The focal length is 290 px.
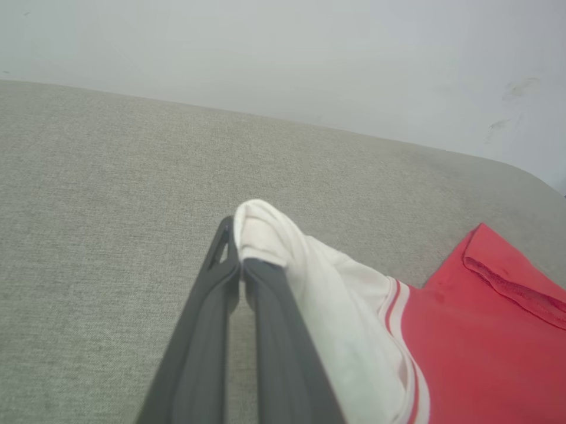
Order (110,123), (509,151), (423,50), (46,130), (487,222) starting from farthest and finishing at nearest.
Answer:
(509,151) > (423,50) > (487,222) > (110,123) > (46,130)

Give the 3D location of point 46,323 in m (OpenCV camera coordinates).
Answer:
(-0.137, 0.065, 0.153)

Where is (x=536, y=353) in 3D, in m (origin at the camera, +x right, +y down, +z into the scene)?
(0.206, 0.115, 0.245)

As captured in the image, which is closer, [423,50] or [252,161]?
[252,161]

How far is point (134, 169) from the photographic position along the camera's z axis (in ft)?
0.848

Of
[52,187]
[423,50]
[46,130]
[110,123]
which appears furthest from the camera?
[423,50]

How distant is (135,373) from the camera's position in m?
0.153

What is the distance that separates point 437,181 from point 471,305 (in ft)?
0.673

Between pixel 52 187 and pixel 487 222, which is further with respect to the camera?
pixel 487 222

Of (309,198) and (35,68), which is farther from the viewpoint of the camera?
(35,68)

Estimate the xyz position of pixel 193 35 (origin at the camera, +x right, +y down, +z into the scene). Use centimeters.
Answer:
(-16.3, -32.3, 49.5)

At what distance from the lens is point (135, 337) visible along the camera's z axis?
0.537ft

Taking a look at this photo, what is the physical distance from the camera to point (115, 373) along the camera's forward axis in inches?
5.91

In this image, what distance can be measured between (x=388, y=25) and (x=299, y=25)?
0.177 meters

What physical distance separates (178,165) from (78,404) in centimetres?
20.7

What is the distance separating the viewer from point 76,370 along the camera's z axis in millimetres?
144

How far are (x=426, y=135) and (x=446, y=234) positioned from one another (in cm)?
51.3

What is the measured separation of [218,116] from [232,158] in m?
0.119

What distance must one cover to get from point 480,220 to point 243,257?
383 mm

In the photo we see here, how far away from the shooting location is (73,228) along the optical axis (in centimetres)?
19.7

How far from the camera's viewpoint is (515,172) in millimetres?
587

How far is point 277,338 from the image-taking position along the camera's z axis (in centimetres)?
6.1

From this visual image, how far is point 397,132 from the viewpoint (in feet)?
2.393
